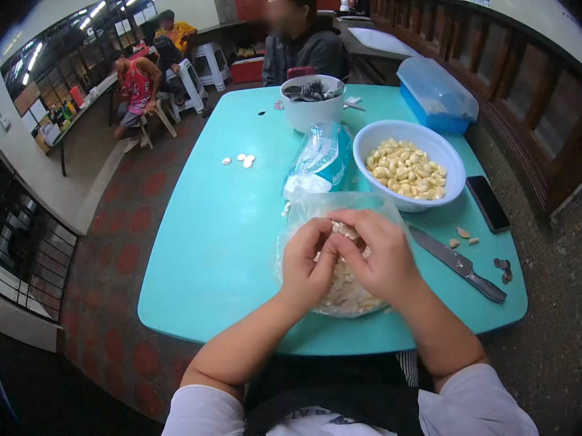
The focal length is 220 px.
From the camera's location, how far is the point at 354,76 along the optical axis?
1822 millimetres

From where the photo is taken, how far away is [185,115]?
2201mm

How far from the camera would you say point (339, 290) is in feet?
0.993

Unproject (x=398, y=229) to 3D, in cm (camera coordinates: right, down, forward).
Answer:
(11.6, 1.2, 22.2)

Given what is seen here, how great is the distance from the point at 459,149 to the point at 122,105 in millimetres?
2783

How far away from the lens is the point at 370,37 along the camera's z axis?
74.8 centimetres

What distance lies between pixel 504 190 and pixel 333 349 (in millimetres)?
638

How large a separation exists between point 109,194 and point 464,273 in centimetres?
256.4

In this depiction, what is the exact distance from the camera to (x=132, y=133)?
1.836 metres

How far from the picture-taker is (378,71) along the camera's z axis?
1.305 m

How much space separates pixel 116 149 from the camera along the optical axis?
1.929 meters

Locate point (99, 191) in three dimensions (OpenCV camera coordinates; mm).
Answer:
(-2076, -306, 1742)

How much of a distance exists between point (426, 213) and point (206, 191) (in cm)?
52.0

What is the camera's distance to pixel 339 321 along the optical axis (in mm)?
327

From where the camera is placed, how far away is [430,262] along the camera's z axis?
36.8 cm

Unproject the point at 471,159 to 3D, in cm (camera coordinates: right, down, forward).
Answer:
(54.3, -18.4, 49.4)

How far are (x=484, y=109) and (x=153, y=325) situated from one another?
103.0 cm

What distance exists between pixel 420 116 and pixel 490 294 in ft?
1.881
